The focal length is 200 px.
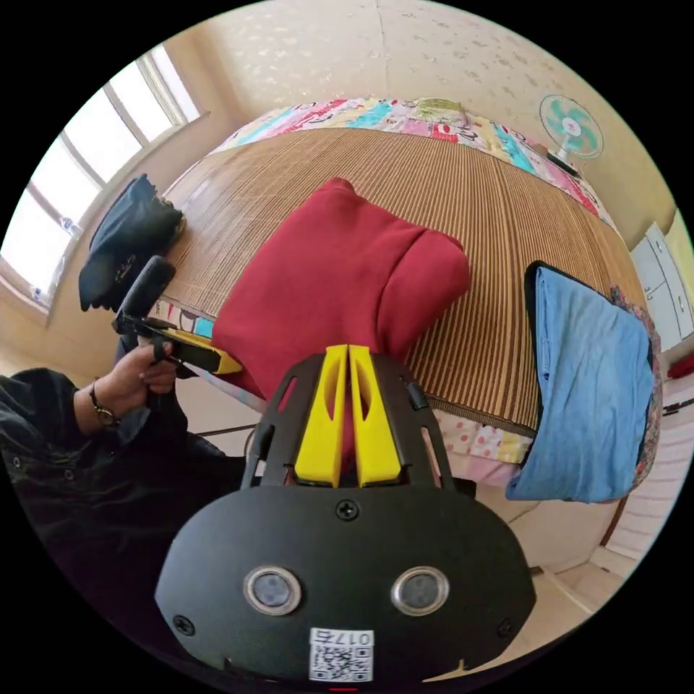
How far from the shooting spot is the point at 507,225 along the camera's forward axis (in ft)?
1.31

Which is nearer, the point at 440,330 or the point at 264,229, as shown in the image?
the point at 440,330

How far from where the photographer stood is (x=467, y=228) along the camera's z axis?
15.97 inches

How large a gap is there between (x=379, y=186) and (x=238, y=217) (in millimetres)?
476

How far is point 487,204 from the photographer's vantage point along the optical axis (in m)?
0.42

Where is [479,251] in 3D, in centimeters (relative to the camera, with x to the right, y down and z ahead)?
(31.9, -24.1, 38.3)

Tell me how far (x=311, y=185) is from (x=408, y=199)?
32.2 cm

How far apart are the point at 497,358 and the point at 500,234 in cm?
36.5

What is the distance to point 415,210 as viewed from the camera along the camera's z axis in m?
0.44

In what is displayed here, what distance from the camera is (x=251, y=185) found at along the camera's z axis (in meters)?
0.59

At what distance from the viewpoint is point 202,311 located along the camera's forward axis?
44.8cm

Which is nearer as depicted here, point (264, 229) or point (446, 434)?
point (446, 434)

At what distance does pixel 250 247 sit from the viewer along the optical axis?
0.49 m

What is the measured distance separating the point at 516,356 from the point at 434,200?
469 millimetres

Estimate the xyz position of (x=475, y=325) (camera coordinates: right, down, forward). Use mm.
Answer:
(253, -54, 344)

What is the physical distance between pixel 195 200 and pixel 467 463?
1408 mm

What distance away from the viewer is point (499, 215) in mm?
411

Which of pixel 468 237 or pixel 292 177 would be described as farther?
pixel 292 177

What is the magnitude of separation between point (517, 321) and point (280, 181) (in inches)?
34.08

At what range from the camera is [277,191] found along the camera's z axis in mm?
547

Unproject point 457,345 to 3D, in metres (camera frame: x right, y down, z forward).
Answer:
(0.205, -0.015, 0.339)
